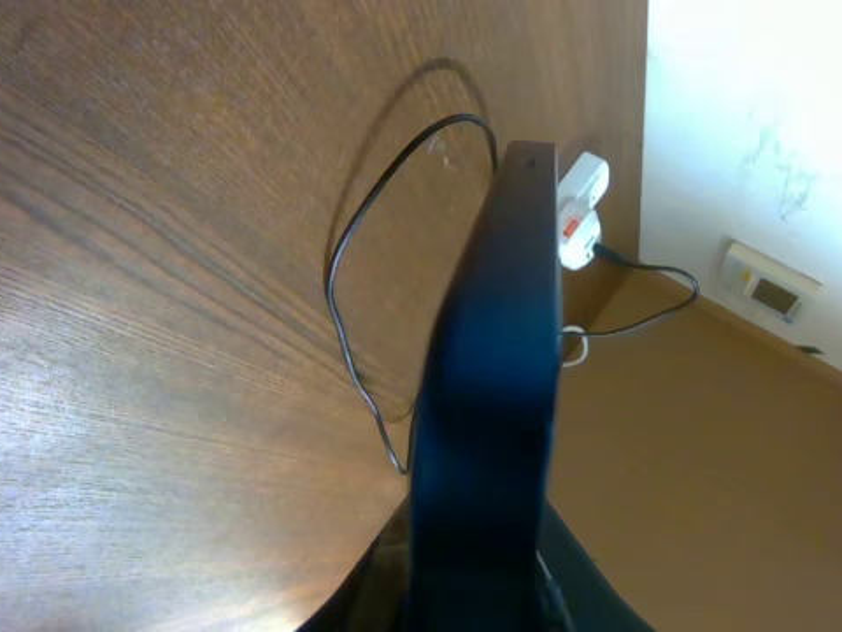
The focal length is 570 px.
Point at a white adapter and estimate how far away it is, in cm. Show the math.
Location: (581, 186)
Edge pixels: (583, 153), (583, 265)
Size in pixels = 265 - 153 = 112 px
True size ~ 11.0 cm
Distance from the camera = focal length * true size / size in pixels = 570 * 11.0 / 112 = 56.0 cm
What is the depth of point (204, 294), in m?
0.288
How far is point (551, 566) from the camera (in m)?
0.067
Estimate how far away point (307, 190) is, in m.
0.306
